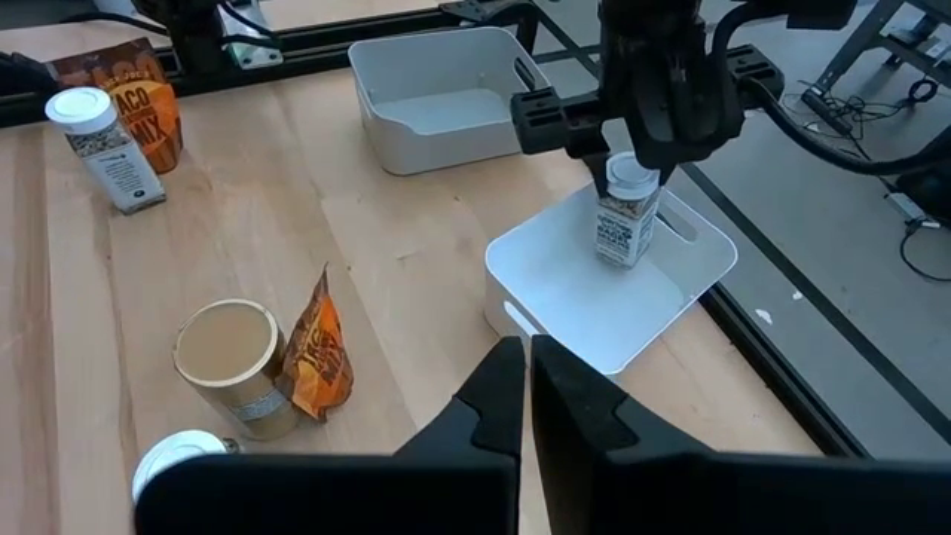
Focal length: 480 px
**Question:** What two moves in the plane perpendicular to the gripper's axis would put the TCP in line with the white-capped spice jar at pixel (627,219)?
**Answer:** right by 117 millimetres and down by 48 millimetres

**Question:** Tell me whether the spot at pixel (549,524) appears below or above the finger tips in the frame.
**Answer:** below

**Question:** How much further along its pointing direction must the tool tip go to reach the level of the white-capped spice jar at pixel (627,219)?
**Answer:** roughly 306 millimetres

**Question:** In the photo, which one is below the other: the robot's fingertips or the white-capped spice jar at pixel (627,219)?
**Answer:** the robot's fingertips

